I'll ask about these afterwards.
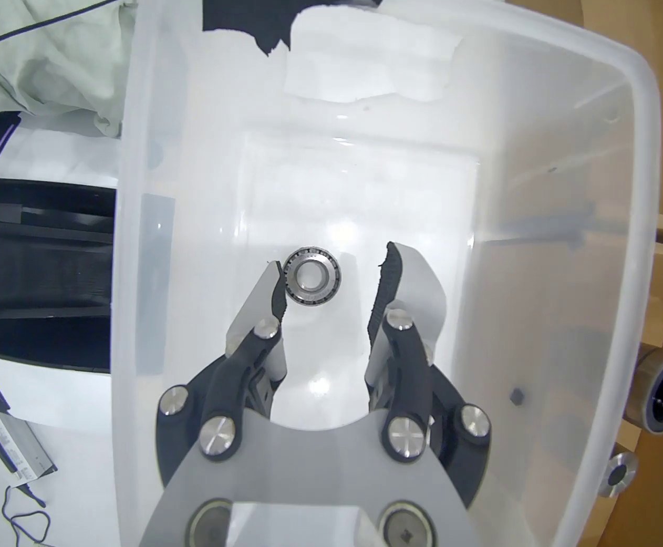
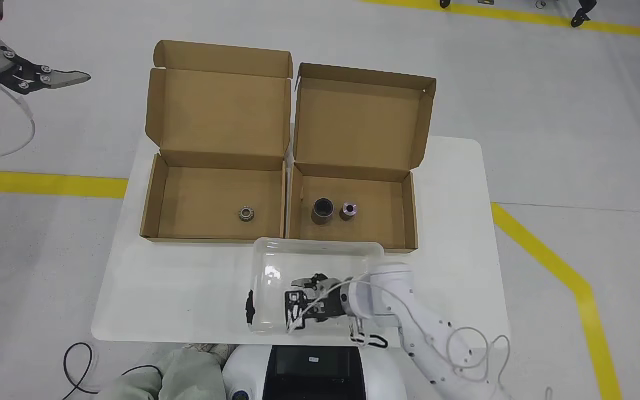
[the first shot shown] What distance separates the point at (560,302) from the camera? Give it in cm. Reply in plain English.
Seen from the camera, the point at (560,302) lies at a depth of 12.0 cm.
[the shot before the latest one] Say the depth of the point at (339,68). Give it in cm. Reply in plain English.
The point at (339,68) has a depth from the camera of 10.5 cm.
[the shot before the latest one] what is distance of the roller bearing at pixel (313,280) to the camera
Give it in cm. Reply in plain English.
In camera coordinates, the roller bearing at pixel (313,280) has a depth of 16.5 cm.
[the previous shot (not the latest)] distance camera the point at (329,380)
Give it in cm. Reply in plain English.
The picture puts the point at (329,380) at a depth of 18.2 cm.
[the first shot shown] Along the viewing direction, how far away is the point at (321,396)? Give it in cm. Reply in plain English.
The depth at the point at (321,396) is 18.2 cm.
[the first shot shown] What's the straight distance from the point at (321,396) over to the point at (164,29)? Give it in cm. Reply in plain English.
The real-world distance between the point at (321,396) and the point at (164,29) is approximately 20.8 cm.
